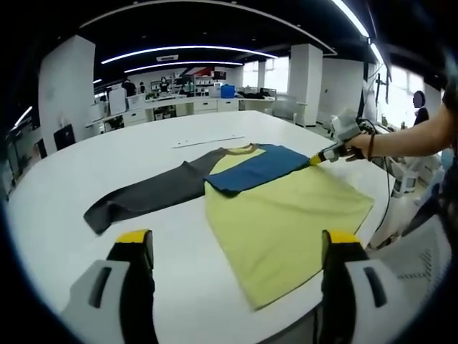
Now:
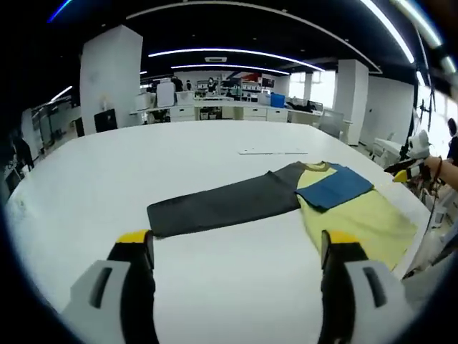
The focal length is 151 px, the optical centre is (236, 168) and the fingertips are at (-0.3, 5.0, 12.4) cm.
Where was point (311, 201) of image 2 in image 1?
[218, 186]
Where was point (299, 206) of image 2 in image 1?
[204, 193]
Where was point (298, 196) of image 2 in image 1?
[205, 183]
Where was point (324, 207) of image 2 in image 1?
[233, 190]
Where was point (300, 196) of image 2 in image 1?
[207, 182]
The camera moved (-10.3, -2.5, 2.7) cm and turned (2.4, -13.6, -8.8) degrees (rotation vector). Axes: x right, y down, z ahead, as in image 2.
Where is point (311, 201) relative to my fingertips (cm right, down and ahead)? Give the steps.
In image 1: (218, 186)
Lens distortion: too large to triangulate
Depth by eye ≈ 29.9 cm
Right of the camera ≈ 16.7 cm
Down from the camera ≈ 7.4 cm
From the fingertips = (right, down, depth) − fingertips = (16.7, 7.4, 29.9) − (-0.3, 5.0, 12.4) = (17.0, 2.4, 17.5) cm
Is that point where the fingertips would close? no
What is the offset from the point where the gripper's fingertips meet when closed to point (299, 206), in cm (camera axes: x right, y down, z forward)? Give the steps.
In image 1: (204, 193)
Lens distortion: too large to triangulate
Depth by eye ≈ 29.7 cm
Right of the camera ≈ 13.6 cm
Down from the camera ≈ 8.2 cm
From the fingertips = (right, down, depth) − fingertips = (13.6, 8.2, 29.7) − (-0.3, 5.0, 12.4) = (13.9, 3.2, 17.3) cm
Is that point where the fingertips would close? no
